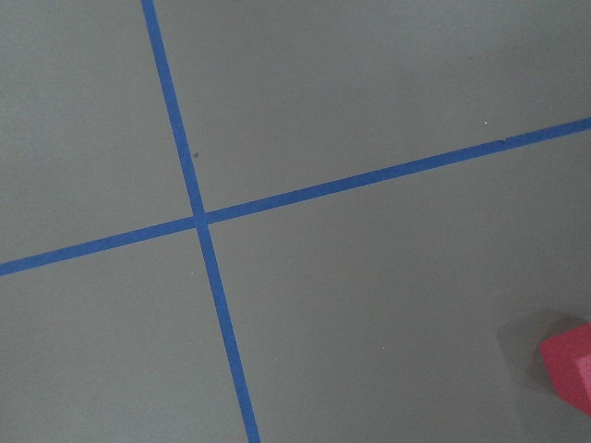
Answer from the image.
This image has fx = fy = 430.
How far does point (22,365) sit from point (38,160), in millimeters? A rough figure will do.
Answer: 177 mm
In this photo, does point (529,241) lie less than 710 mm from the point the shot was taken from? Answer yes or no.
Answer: Yes
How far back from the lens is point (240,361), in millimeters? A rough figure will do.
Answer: 366 mm
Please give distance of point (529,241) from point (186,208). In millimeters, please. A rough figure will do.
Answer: 297 mm
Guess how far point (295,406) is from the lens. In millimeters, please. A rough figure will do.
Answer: 365 mm
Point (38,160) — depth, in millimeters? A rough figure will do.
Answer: 368 mm
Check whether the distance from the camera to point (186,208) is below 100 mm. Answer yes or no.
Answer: No
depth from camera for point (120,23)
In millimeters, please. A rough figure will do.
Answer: 371 mm
